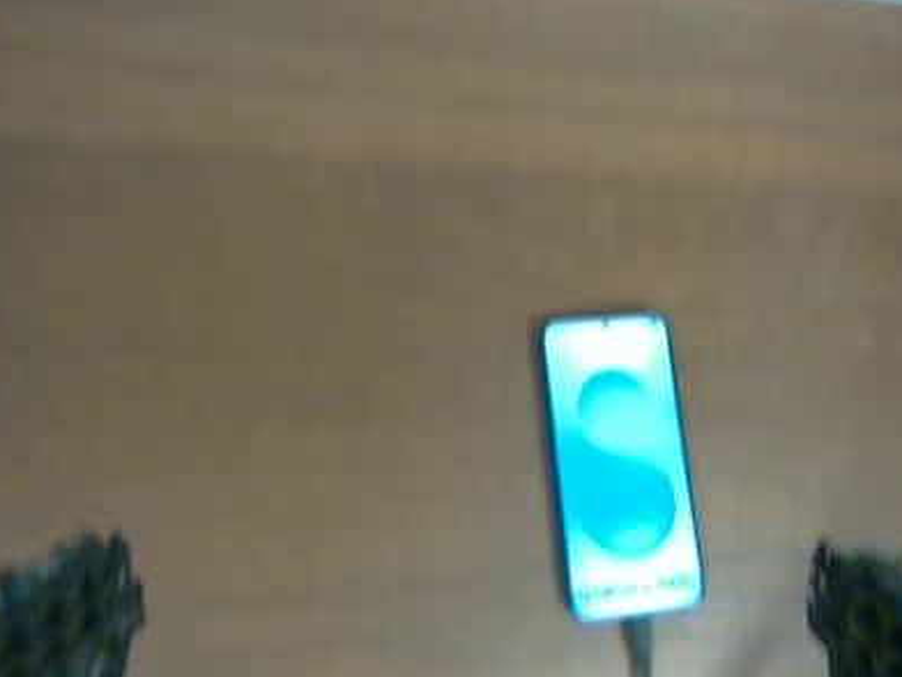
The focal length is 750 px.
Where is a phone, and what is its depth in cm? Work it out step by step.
Pixel: (624, 498)
Edges: (604, 317), (639, 616)
Span in the image = sqrt((639 - 604)^2 + (616 - 317)^2) = 301 px
Actual span ≈ 16.1 cm
Distance from the camera = focal length * actual span / span in the image = 750 * 16.1 / 301 = 40.1 cm
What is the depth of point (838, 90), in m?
0.503
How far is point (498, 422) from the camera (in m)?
0.408
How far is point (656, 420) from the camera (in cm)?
41.6
